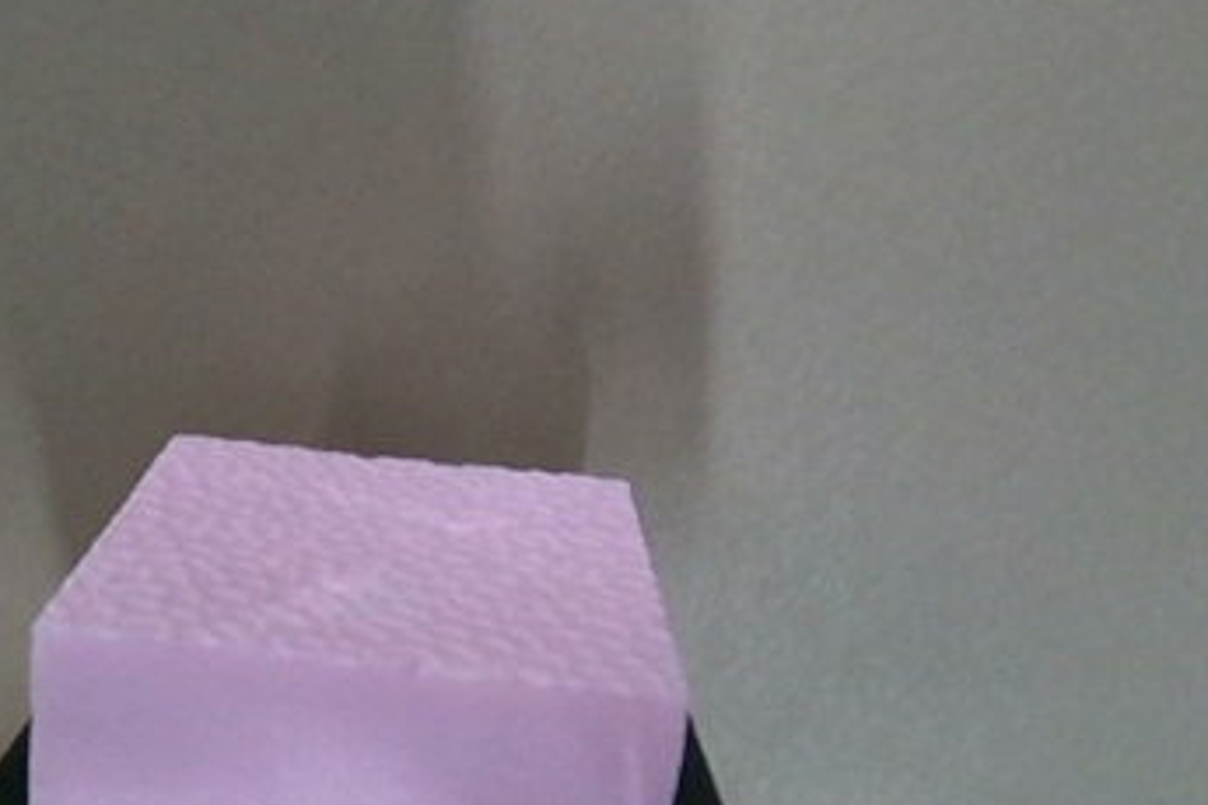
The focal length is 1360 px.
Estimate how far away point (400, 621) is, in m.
0.133
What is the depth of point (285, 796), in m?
0.125
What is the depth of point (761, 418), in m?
0.192
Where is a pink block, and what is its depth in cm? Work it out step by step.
Location: (358, 701)
Edge pixels: (32, 783), (669, 788)
Size in pixels = sqrt((669 - 32)^2 + (788 - 783)^2) = 637 px
Actual size ≈ 5.9 cm
Depth = focal length * actual size / size in pixels = 1360 * 5.9 / 637 = 12.6 cm
